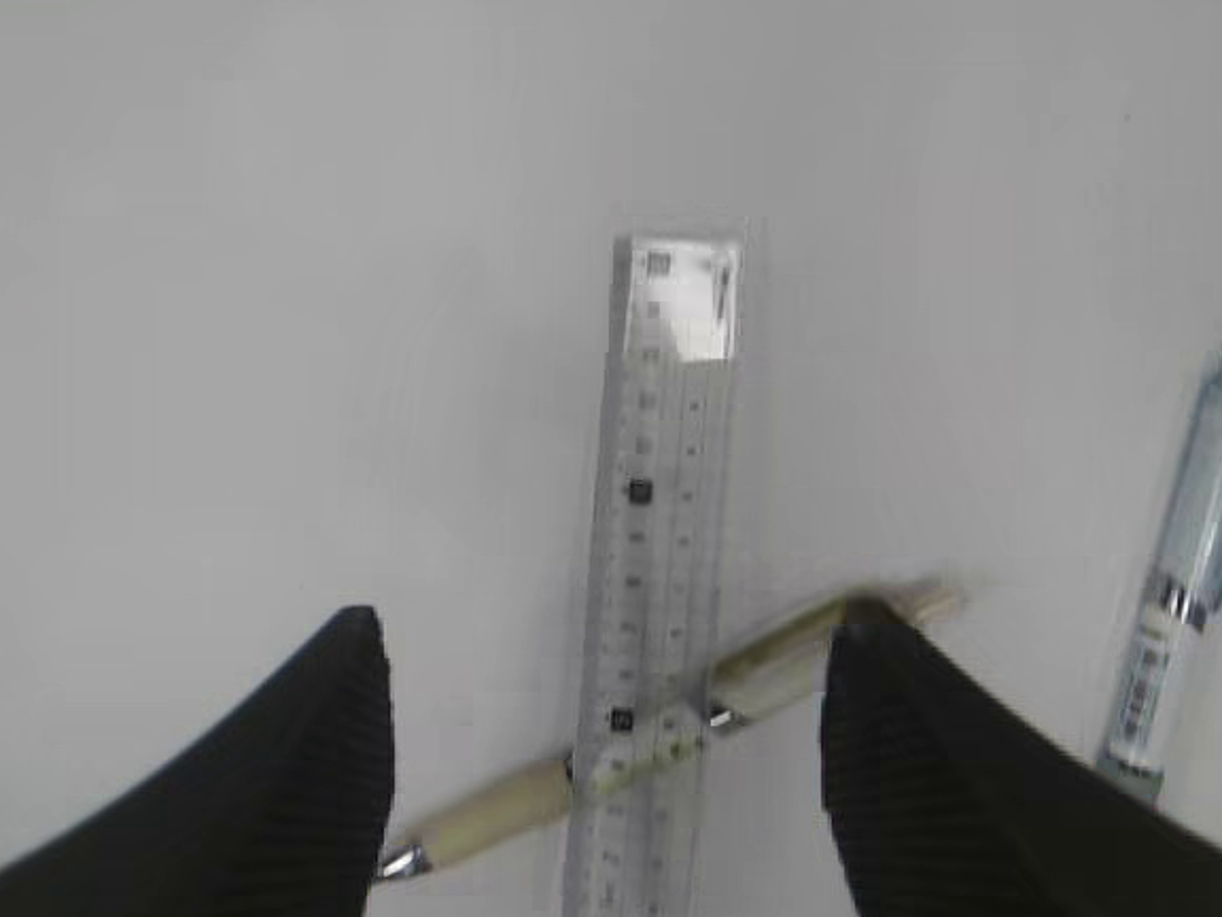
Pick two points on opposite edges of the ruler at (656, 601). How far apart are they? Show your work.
Real span ≈ 2.9 cm
Edges: (591, 596), (715, 607)
Apparent span = √((715 − 591)² + (607 − 596)²) = 124 px
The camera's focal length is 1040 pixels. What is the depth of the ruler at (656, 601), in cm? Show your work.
Distance = focal length × real span / apparent span = 1040 × 2.9 / 124 = 24.3 cm
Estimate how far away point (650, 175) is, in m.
0.232
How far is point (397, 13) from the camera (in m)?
0.232
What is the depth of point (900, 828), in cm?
9.5
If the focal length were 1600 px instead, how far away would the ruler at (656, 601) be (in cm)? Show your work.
Distance = focal length × real span / apparent span = 1600 × 2.9 / 124 = 37.4 cm
